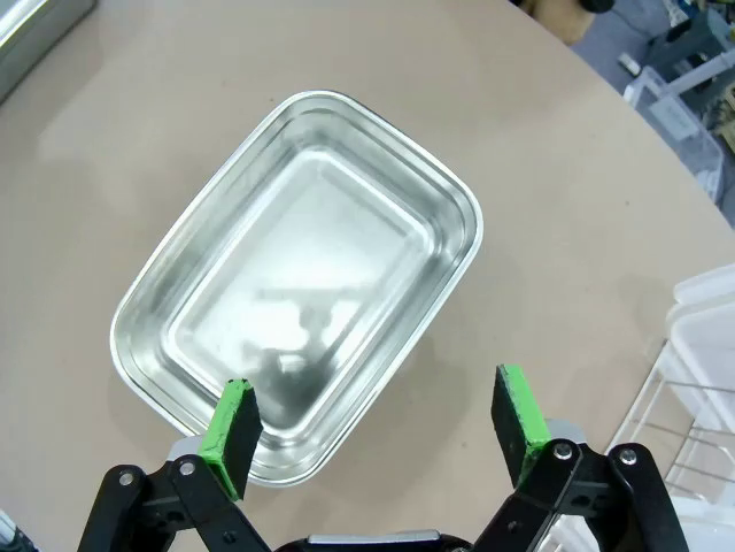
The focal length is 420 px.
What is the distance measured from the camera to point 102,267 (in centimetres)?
23.2

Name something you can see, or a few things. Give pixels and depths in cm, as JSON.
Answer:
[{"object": "white plastic bin", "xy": [712, 312], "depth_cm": 20.2}]

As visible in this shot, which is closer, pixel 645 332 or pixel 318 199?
pixel 318 199

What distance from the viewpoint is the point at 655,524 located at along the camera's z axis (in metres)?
0.061

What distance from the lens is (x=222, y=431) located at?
4.18 inches

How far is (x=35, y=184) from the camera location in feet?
0.746

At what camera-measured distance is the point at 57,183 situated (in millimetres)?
230

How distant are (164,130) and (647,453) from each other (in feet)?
0.980

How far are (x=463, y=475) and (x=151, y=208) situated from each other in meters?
0.266

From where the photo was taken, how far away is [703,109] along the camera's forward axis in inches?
50.88

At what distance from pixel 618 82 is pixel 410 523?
180.0 centimetres

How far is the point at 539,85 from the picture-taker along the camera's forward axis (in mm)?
287

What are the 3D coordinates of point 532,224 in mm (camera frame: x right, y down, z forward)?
(114, -41, 274)

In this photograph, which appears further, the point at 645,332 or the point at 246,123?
the point at 645,332

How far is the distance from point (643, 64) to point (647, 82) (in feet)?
0.674

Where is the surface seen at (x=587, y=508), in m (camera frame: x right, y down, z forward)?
(0.055, 0.056, 0.084)

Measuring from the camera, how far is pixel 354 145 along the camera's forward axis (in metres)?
0.244
